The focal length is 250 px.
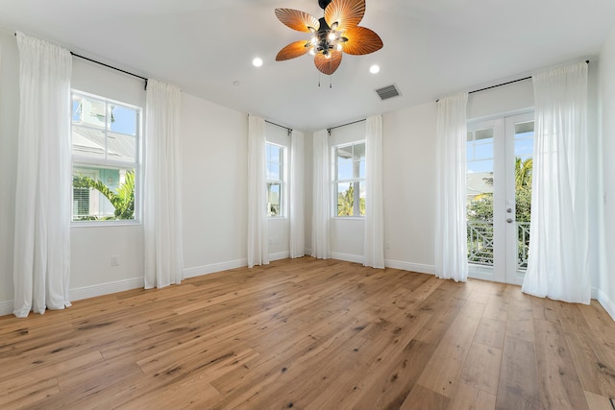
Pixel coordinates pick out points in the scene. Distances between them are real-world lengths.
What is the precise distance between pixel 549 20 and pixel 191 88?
4315 mm

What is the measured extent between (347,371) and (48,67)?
4146mm

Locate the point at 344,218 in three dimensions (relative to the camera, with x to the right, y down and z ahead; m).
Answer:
(0.80, 0.29, 5.41)

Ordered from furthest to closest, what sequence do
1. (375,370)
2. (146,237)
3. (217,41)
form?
(146,237) > (217,41) > (375,370)

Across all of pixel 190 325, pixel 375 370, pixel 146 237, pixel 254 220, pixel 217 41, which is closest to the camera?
pixel 375 370

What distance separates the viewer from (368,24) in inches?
101

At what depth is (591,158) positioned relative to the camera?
9.84 feet

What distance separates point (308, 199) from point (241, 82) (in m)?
3.05

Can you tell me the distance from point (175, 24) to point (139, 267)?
2.98 meters

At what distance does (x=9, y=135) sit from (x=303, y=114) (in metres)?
3.88

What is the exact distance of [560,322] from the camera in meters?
2.39

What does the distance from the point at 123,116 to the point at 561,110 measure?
18.5ft

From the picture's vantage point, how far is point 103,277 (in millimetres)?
3131

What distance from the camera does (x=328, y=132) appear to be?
220 inches

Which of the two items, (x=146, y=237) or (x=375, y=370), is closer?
(x=375, y=370)

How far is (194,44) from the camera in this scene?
9.37ft

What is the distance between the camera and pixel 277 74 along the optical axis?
136 inches

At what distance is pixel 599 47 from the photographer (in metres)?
2.76

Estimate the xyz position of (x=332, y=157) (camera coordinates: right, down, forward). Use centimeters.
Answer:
(55, -105, 561)

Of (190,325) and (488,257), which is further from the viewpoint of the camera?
(488,257)

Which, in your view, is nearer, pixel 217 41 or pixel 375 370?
pixel 375 370

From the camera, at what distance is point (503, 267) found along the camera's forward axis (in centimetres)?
365

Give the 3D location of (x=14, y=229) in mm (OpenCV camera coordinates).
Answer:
(-3015, 248, 2588)
